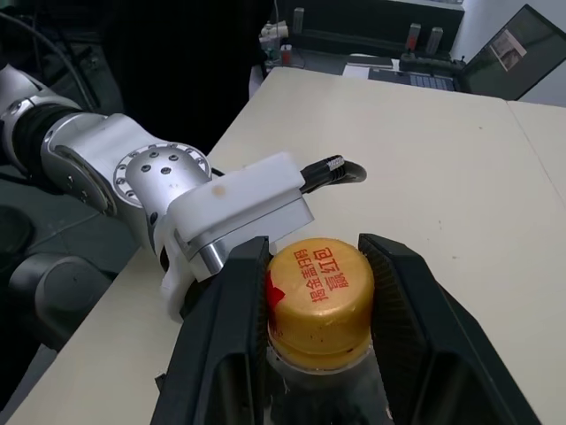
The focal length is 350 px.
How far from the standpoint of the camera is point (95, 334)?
227 mm

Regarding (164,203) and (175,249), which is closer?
(175,249)

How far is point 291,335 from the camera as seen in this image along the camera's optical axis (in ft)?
0.261

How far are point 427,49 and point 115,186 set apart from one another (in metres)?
1.574

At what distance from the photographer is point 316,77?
22.62 inches

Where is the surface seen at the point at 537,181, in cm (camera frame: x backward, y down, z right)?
(-38.1, -3.4, 28.7)

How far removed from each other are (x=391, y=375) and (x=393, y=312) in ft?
0.048

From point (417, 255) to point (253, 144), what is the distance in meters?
0.344

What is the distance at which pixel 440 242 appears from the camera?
0.304m

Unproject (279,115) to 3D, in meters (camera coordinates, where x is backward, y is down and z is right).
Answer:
(-0.462, -0.129, 0.001)

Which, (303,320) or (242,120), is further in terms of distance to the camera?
(242,120)

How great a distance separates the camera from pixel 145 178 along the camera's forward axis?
199 mm

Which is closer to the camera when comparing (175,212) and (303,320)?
(303,320)

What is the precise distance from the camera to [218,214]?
122mm

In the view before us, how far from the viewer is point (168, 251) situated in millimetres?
152

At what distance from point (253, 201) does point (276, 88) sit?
0.455m

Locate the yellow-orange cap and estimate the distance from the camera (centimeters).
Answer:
(320,285), 8.0 centimeters

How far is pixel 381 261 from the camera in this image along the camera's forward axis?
8.3cm
